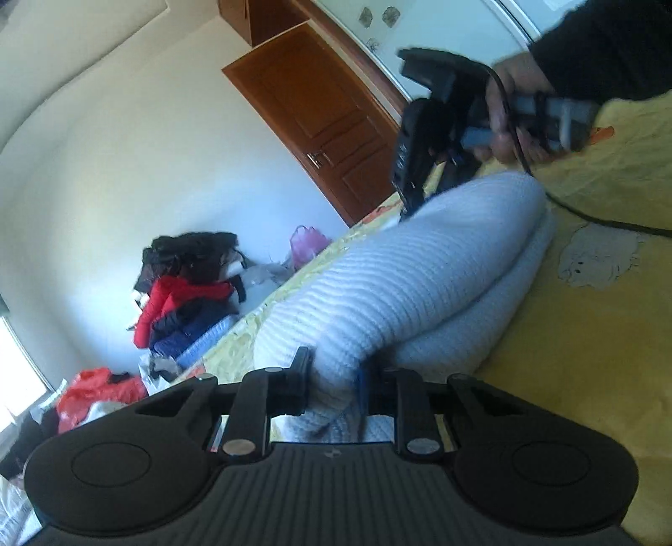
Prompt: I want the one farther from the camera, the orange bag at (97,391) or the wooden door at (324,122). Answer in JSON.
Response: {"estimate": "wooden door"}

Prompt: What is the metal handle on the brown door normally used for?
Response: Opening and closing the door

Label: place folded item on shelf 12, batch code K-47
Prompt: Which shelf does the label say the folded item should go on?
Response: Shelf 12

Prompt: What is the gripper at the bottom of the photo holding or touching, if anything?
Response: It is holding a pale, ribbed piece of fabric between its jaws.

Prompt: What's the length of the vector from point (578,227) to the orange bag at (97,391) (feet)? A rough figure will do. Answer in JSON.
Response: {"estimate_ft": 4}

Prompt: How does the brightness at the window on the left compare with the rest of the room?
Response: The window is very bright and washed out, while the rest of the room is dimmer.

